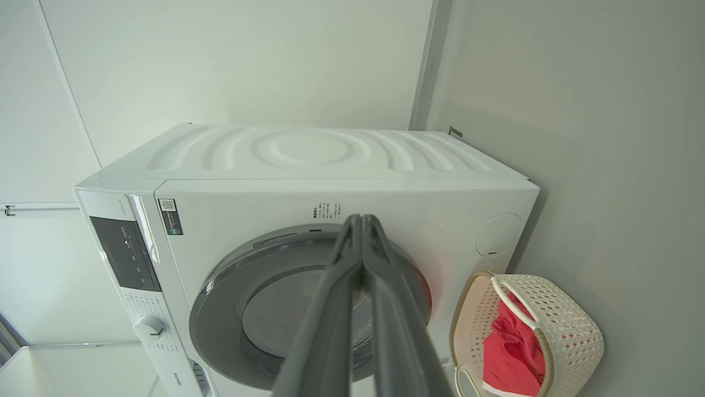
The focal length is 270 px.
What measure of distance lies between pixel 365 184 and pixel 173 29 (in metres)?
0.758

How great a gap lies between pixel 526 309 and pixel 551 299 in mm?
52

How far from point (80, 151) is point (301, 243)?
91.7 cm

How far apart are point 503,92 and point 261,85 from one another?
0.693 meters

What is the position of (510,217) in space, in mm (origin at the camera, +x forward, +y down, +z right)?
(498, 2, 296)

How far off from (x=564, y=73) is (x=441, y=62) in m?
0.462

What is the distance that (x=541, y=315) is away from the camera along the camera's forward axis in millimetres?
412

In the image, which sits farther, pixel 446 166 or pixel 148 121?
pixel 148 121

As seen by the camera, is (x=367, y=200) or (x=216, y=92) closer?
(x=367, y=200)

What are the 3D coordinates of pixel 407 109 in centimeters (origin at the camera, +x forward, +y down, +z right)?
(94.2, -37.4, 19.8)

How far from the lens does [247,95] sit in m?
0.856

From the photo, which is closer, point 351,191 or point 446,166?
point 351,191

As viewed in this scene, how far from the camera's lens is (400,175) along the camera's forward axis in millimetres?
493

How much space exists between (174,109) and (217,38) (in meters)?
0.253

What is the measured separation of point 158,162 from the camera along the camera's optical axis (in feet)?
1.572

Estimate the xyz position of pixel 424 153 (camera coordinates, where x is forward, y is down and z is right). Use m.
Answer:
(0.611, -0.144, 0.167)

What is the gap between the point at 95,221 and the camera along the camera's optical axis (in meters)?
0.402

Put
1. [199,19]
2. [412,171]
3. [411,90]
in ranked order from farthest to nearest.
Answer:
[411,90]
[199,19]
[412,171]

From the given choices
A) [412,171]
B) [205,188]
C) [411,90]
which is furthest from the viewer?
[411,90]

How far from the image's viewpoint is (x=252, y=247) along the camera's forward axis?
42.9 centimetres

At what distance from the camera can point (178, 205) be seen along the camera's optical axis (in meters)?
0.397

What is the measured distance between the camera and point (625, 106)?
0.406 meters

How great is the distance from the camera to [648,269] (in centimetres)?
36.3
